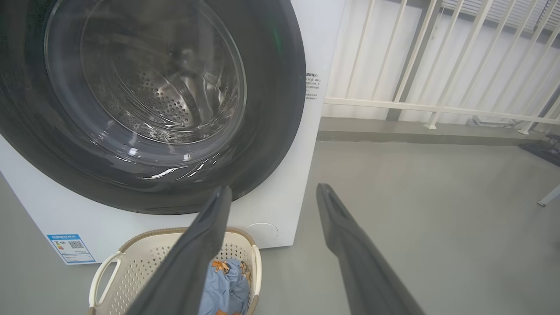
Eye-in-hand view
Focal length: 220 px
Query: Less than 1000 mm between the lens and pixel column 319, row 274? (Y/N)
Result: Y
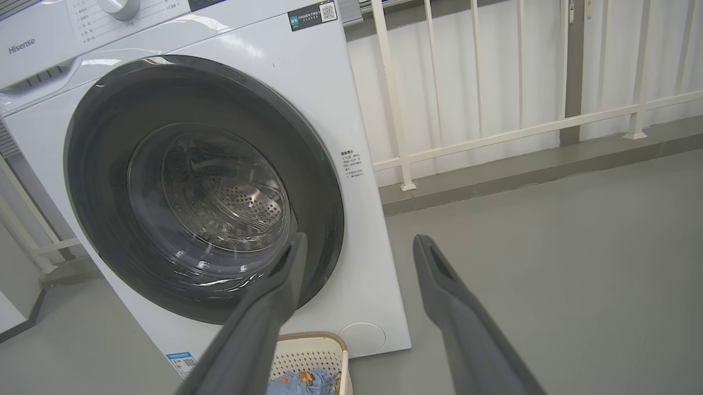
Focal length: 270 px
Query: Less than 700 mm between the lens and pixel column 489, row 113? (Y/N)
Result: N
